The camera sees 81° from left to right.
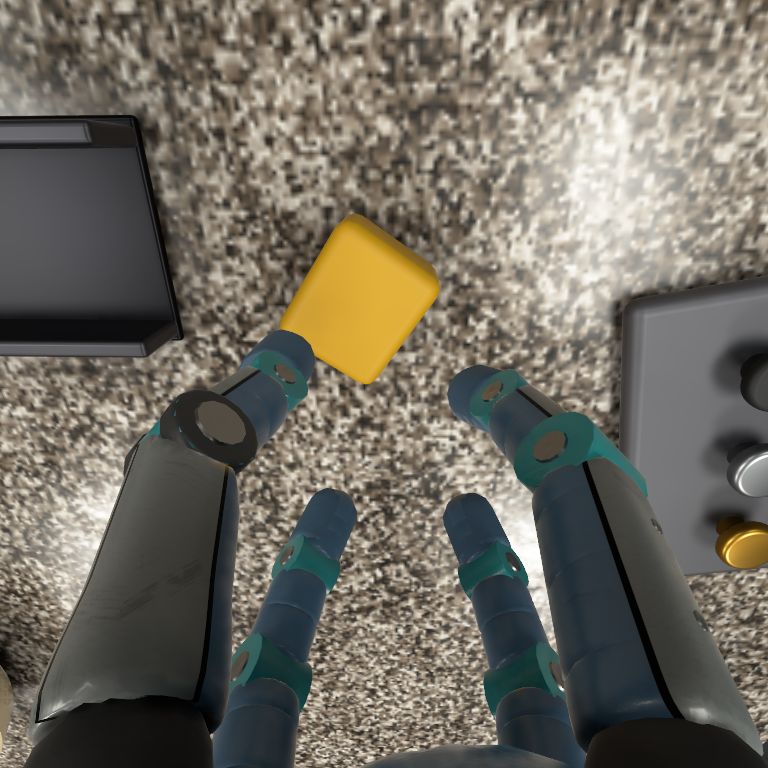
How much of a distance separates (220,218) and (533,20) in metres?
0.18

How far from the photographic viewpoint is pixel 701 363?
256mm

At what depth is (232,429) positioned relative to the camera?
71mm

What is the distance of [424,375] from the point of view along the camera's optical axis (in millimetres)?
286

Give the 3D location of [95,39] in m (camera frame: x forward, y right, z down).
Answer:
(0.215, -0.137, -0.164)

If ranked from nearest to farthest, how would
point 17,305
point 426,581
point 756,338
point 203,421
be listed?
point 203,421
point 756,338
point 17,305
point 426,581

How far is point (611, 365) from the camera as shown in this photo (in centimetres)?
27.8

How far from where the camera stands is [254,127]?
229mm

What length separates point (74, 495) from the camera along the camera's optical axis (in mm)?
340

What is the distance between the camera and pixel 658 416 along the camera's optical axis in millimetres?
272

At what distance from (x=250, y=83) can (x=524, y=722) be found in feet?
0.88

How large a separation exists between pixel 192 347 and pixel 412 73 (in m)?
0.20

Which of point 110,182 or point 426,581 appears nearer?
point 110,182

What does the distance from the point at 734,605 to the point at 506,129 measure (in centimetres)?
40.4

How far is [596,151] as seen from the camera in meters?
0.23

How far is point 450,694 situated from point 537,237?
1.381ft

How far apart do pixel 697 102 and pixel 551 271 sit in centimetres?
9.9

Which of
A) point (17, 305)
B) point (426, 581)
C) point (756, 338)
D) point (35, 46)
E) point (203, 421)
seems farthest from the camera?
point (426, 581)

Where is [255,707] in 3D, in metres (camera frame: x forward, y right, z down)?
(0.088, -0.025, 0.063)

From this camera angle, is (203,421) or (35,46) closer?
(203,421)

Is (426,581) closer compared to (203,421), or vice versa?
(203,421)

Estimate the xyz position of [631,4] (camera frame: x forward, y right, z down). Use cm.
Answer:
(20.2, 11.1, -17.0)

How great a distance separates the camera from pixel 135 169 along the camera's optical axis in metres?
0.23
